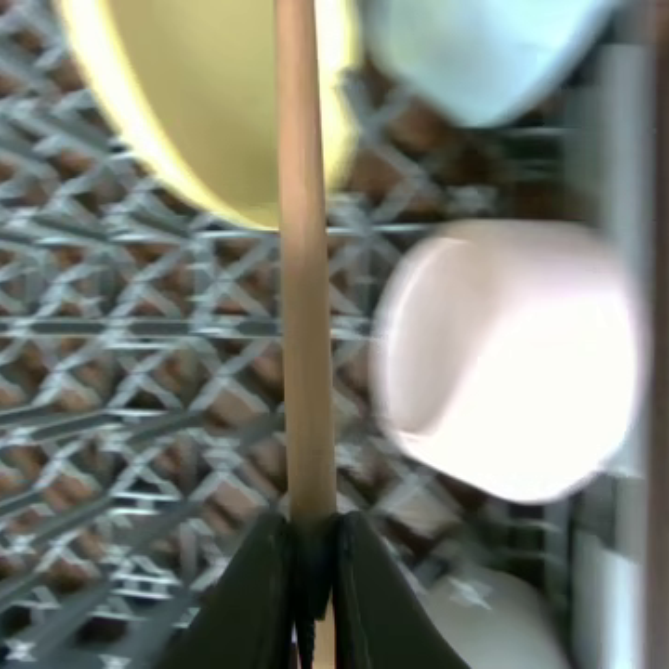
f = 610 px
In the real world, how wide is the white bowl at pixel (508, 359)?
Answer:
My estimate is 11.2 cm.
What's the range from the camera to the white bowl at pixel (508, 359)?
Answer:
20.4 cm, roughly.
